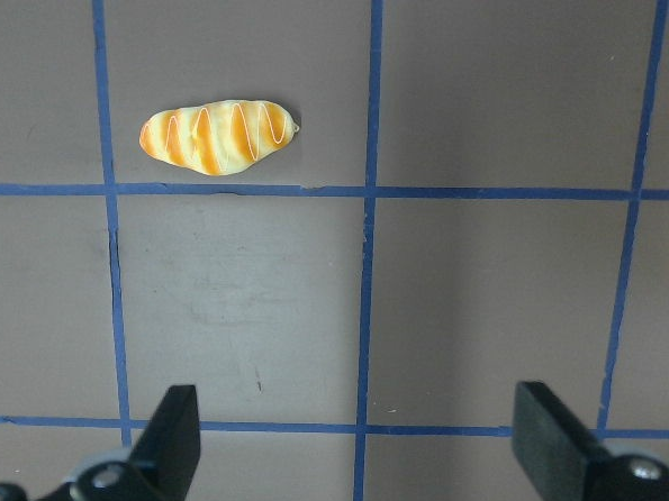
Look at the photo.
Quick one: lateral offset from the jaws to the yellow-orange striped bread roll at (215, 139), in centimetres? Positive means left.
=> 10.4
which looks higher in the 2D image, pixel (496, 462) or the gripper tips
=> the gripper tips
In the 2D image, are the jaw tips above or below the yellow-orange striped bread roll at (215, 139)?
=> below
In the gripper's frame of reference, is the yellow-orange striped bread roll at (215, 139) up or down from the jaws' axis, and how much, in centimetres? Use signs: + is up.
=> 8.5
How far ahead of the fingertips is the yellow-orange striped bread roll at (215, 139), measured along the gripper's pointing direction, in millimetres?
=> 301
